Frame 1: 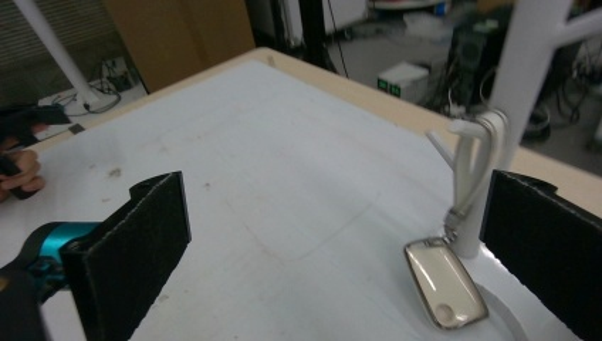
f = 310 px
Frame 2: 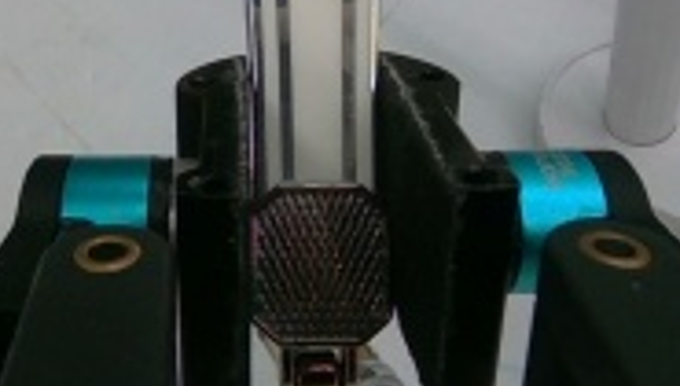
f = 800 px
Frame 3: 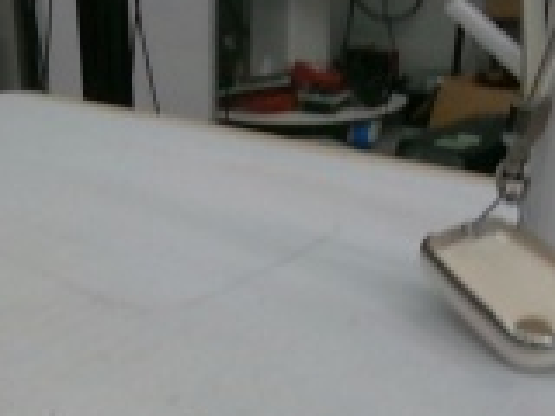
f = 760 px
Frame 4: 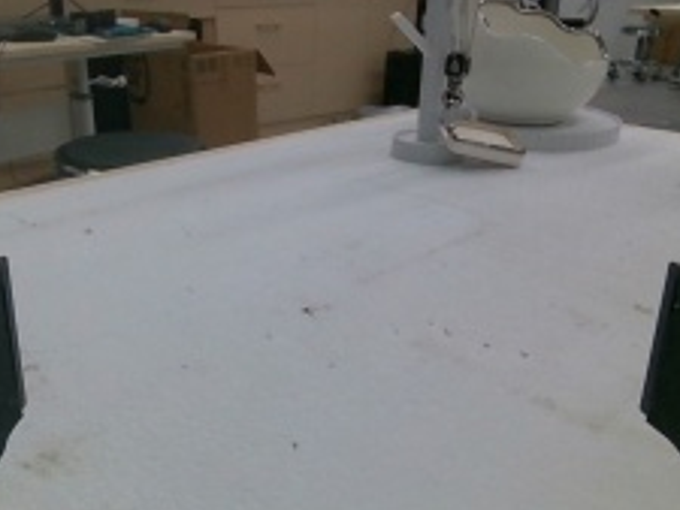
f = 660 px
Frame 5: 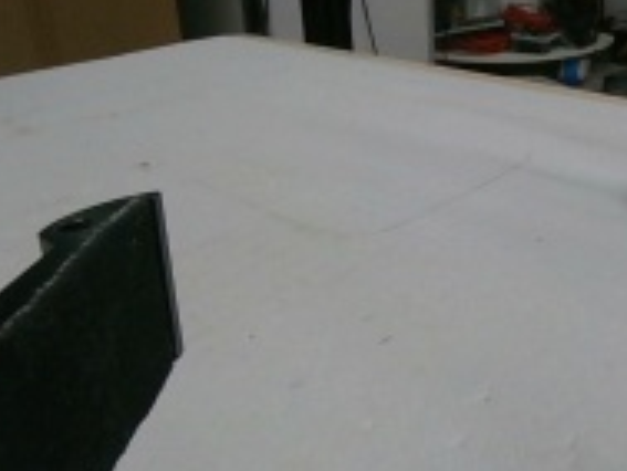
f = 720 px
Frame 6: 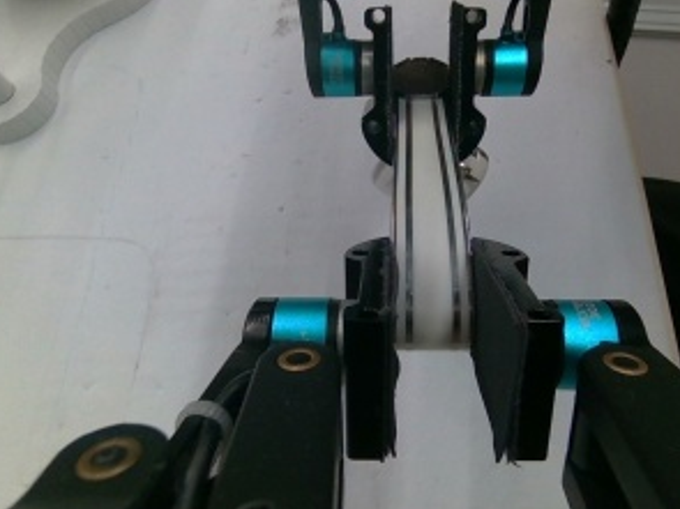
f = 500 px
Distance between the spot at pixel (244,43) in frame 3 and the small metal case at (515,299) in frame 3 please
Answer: 302.6 cm
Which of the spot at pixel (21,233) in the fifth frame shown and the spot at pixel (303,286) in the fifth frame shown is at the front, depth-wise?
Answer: the spot at pixel (303,286) in the fifth frame shown
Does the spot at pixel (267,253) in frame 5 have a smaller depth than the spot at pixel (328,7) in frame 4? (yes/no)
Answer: yes
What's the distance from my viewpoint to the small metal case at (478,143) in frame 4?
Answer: 51.5 cm
